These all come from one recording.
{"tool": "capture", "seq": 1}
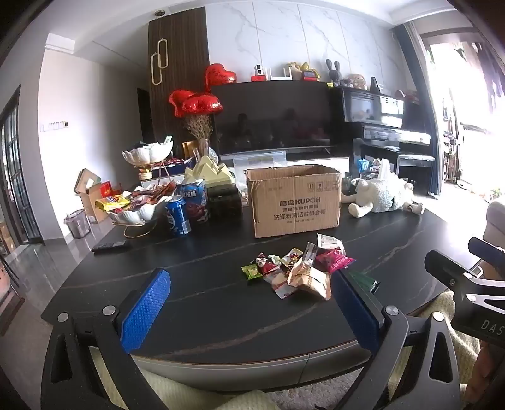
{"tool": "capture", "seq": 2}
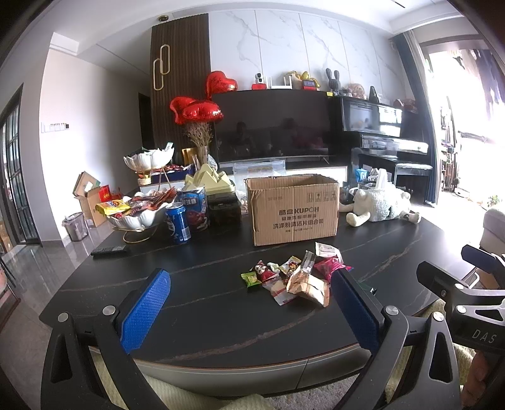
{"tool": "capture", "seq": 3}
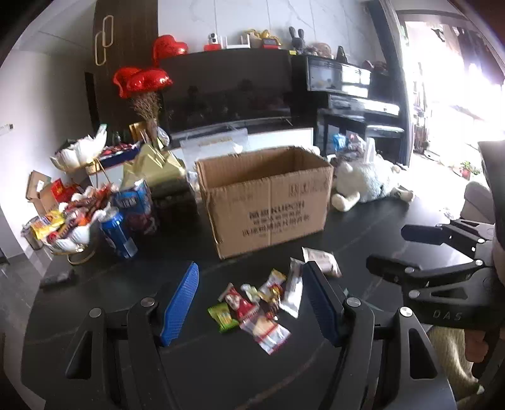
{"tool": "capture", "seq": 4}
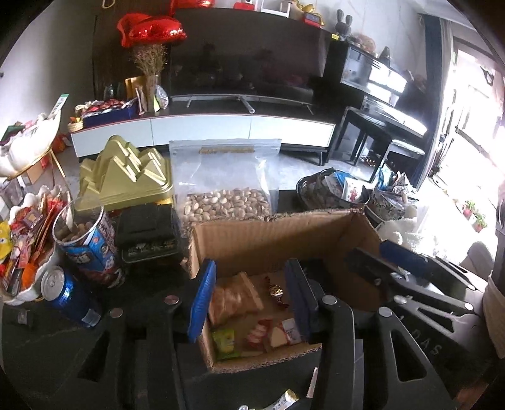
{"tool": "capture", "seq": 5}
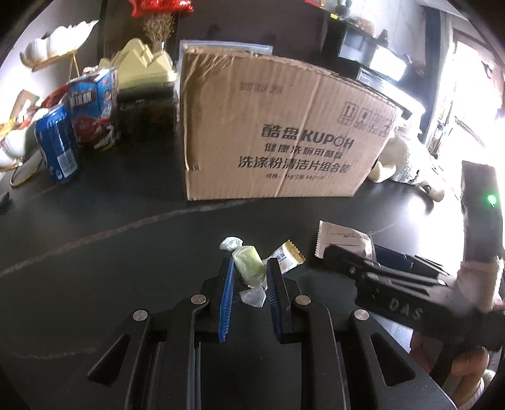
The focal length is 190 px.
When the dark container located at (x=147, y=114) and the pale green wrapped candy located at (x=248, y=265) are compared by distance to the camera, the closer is the pale green wrapped candy.
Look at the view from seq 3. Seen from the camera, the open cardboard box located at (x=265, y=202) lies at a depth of 0.31 m.
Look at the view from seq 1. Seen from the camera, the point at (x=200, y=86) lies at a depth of 1.58 m.
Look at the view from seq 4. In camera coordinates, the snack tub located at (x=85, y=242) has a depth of 0.18 m.
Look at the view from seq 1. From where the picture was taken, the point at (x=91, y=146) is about 1.90 m away.
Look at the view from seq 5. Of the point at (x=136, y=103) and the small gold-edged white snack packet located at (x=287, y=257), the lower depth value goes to the small gold-edged white snack packet located at (x=287, y=257).
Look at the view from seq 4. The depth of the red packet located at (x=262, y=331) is 0.25 m.
